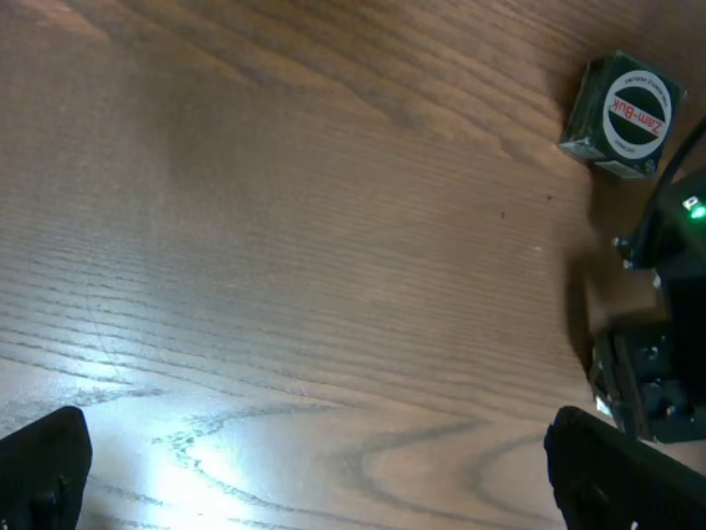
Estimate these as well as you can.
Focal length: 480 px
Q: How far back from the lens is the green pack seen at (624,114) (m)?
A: about 0.324 metres
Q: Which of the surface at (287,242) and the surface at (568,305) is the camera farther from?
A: the surface at (568,305)
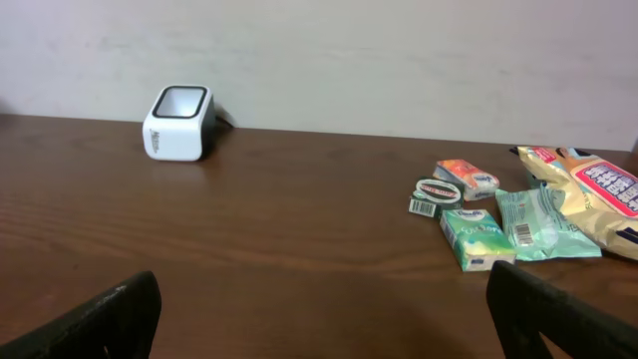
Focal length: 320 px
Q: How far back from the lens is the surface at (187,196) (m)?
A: about 0.424 metres
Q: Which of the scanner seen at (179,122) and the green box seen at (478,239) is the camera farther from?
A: the scanner
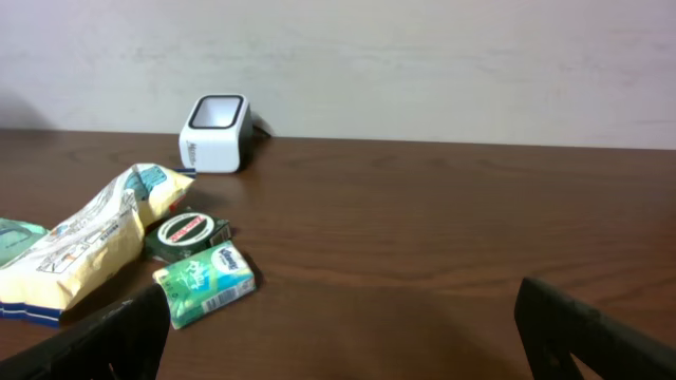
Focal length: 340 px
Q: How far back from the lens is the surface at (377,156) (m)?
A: about 0.545 metres
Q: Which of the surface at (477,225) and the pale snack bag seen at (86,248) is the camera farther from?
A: the surface at (477,225)
